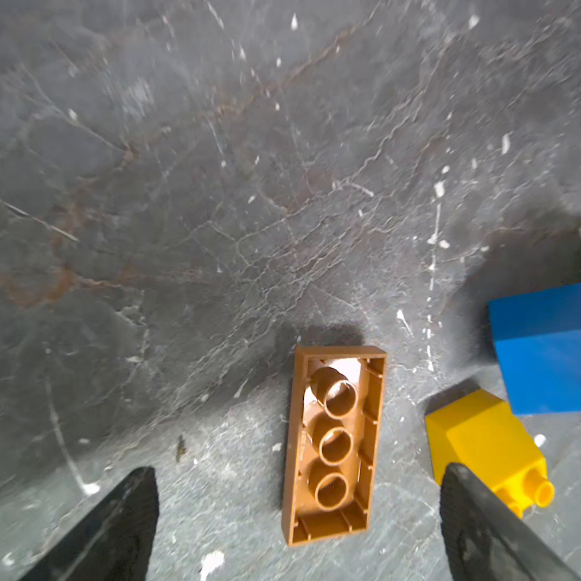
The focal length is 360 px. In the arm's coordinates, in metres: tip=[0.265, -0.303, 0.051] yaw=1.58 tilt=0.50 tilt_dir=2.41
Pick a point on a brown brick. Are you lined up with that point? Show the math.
Brown brick: pixel (333, 445)
Spot straight below the gripper: (264, 430)
Gap right in the picture ≈ 0.024 m
Gap up in the picture ≈ -0.006 m
Picture right, in the arm's axes = (cos(yaw), sin(yaw)) = (cos(1.58), sin(1.58)) = (-0.009, 1.000)
Picture up, in the arm's axes = (-sin(yaw), cos(yaw)) = (-1.000, -0.009)
Move = gap right · picture right + gap up · picture up = 0.024 · (-0.009, 1.000) + (-0.006) · (-1.000, -0.009) = (0.006, 0.024) m
New position = tip + move = (0.265, -0.303) + (0.006, 0.024) = (0.271, -0.279) m
Length of the move = √(0.006² + 0.024²) = 0.025 m
Lined up (within 0.02 m)? 0.025 ≥ 0.02, so no
